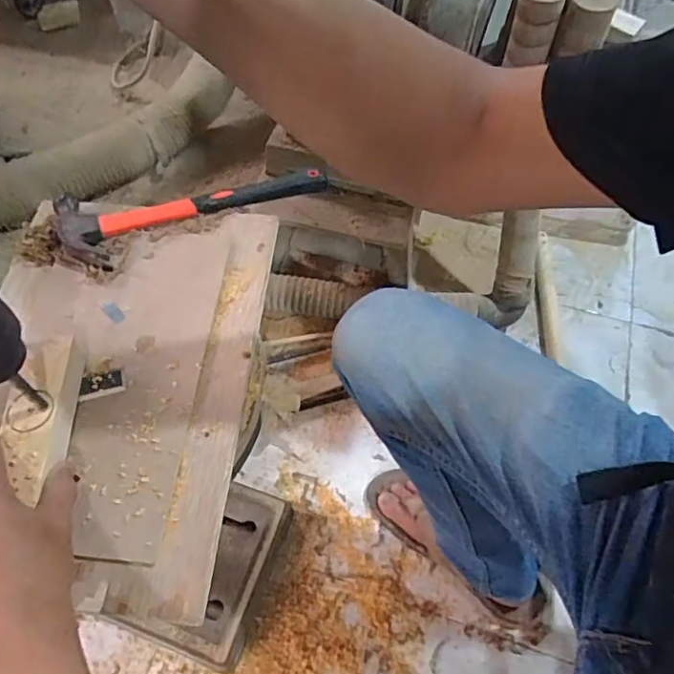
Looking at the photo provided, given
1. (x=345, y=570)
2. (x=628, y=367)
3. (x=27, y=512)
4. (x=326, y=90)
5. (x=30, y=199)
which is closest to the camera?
(x=326, y=90)

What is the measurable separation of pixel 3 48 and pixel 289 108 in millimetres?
1605

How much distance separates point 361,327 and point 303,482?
0.45 meters

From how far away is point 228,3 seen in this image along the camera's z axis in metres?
0.25

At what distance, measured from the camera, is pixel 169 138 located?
1.19 m

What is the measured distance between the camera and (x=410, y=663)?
30.92 inches

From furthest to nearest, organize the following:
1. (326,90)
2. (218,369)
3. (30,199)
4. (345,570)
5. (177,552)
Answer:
(30,199)
(345,570)
(218,369)
(177,552)
(326,90)

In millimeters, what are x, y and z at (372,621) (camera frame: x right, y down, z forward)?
(47, 399, 808)

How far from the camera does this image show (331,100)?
29.1 cm

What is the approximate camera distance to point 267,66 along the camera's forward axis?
0.912ft

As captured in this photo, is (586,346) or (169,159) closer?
(586,346)

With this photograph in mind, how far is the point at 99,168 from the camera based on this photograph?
120.5 cm

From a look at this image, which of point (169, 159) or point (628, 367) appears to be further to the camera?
point (169, 159)

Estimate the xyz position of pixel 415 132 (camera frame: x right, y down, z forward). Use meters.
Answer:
(0.040, -0.108, 0.303)

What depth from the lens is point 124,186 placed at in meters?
1.23

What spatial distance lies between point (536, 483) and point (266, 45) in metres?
0.39

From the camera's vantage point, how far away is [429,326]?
51.8 centimetres

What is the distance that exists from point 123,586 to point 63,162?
1083 mm

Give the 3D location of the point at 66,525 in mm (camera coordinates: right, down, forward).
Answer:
(-177, 122, 362)

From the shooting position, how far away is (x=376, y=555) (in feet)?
2.81

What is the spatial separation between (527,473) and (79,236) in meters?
0.45

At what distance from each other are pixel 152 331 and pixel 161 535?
6.81 inches

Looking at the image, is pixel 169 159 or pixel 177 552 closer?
pixel 177 552
